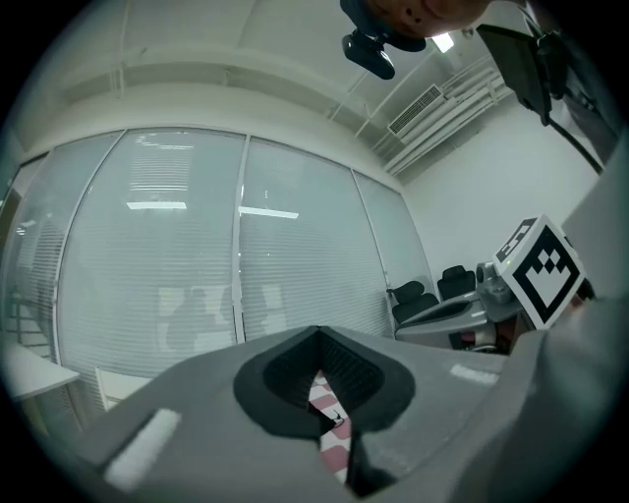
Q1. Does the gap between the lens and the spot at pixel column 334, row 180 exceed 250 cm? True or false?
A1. False

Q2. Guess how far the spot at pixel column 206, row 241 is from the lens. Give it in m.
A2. Around 0.621 m

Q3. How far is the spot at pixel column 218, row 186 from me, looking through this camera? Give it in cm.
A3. Around 73.0 cm

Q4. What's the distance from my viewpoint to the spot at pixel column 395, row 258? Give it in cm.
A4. Around 132.4 cm

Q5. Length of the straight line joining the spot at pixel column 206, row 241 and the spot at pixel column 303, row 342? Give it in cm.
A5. Around 75.6 cm

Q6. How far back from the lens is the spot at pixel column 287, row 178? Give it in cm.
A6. Around 100.8 cm

